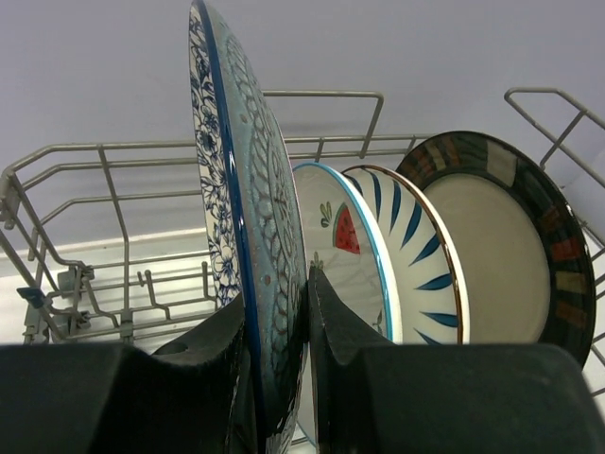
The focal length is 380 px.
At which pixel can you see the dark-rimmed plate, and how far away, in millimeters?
(492, 255), 269 millimeters

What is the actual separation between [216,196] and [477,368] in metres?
0.170

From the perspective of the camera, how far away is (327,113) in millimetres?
360

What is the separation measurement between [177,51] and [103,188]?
14.6 cm

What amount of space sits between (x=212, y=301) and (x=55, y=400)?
366 mm

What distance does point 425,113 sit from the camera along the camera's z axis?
0.407 meters

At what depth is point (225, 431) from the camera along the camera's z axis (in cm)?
6.5

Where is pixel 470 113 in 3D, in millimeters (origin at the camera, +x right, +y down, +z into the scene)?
(190, -134, 425)

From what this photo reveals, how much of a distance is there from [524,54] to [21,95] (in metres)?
0.457

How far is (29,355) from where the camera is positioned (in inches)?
1.33

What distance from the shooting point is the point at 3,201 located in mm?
248

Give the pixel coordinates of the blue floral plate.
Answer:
(236, 218)

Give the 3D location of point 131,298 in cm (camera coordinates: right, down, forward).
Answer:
(-16.9, 6.8, 36.5)

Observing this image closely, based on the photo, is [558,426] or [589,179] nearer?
[558,426]

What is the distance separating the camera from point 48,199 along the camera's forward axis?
1.102 feet

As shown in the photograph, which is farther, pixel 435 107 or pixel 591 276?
pixel 435 107

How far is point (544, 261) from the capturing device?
231 mm

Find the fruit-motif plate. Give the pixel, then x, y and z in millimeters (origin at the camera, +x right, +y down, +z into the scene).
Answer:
[345, 246], at (27, 11, 242)

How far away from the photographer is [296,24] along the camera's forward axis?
29.0 cm

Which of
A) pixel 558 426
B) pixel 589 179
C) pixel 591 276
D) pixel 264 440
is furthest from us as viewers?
pixel 589 179

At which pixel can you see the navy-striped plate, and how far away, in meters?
[411, 246], 0.240 meters
